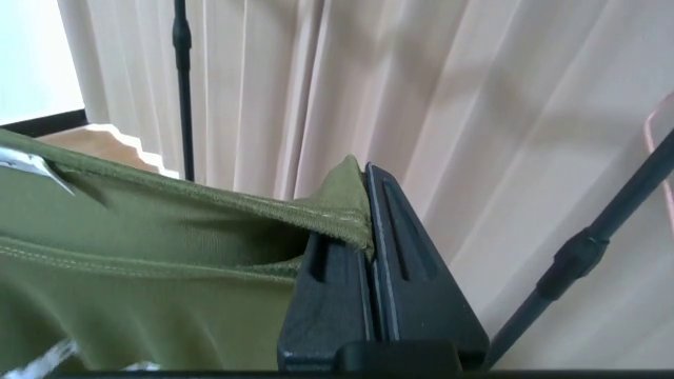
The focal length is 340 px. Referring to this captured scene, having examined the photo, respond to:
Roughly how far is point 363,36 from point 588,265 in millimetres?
523

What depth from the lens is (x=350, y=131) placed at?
0.774m

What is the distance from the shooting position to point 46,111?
1423mm

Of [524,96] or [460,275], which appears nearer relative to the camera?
[524,96]

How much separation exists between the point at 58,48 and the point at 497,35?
136.6 centimetres

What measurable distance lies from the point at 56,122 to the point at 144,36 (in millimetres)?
867

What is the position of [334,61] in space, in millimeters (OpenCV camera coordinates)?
(-1, -261, 704)

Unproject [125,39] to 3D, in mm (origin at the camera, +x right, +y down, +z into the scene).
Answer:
(-600, -428, 975)

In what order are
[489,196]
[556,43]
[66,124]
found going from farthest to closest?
[66,124] → [489,196] → [556,43]

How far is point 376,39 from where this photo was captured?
0.640 m

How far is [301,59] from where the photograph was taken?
28.44 inches

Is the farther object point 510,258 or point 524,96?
point 510,258

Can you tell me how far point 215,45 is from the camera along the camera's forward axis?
0.861 metres

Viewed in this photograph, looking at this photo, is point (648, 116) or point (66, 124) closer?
point (648, 116)

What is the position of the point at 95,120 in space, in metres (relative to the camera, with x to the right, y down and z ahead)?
(-0.911, -0.260, 1.294)

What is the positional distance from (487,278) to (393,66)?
1.721ft

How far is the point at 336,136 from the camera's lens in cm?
80.3

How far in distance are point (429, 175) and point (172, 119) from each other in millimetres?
798

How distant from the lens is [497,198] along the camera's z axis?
0.678m

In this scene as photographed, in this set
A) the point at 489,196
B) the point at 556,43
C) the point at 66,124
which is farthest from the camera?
the point at 66,124

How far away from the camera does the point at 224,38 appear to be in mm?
839

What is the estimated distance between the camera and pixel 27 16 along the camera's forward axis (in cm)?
112.0

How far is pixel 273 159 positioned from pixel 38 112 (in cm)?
121.2
